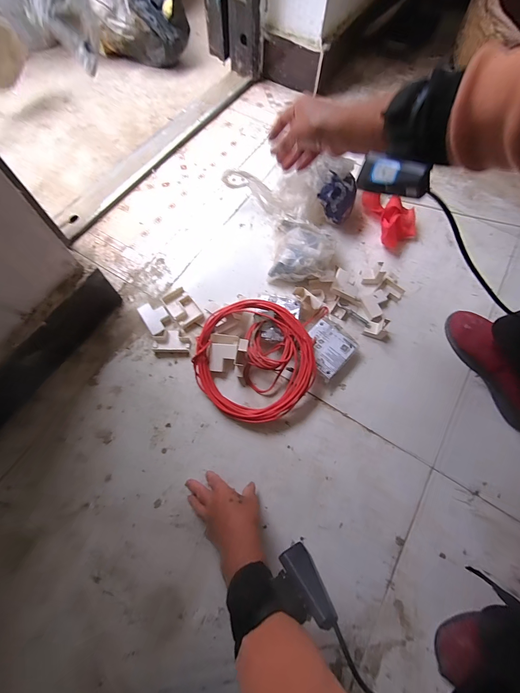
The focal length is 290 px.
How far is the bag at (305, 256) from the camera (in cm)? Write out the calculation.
Opposite edges: (275, 252), (335, 252)
True size: about 12.6 cm
Apparent size = 335 - 275 = 60 px
Depth = focal length * true size / apparent size = 290 * 12.6 / 60 = 60.9 cm
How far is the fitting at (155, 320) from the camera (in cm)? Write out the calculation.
Opposite edges: (145, 304), (163, 334)
True size: about 7.0 cm
Apparent size = sqrt((163 - 145)^2 + (334 - 304)^2) = 35 px
Depth = focal length * true size / apparent size = 290 * 7.0 / 35 = 58.0 cm
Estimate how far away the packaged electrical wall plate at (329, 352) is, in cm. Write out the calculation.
Opposite edges: (309, 328), (344, 364)
True size: about 9.5 cm
Apparent size = sqrt((344 - 309)^2 + (364 - 328)^2) = 50 px
Depth = focal length * true size / apparent size = 290 * 9.5 / 50 = 55.1 cm
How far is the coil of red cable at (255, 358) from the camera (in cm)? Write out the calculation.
Opposite edges: (191, 361), (316, 361)
True size: about 22.0 cm
Apparent size = 316 - 191 = 125 px
Depth = focal length * true size / apparent size = 290 * 22.0 / 125 = 51.0 cm
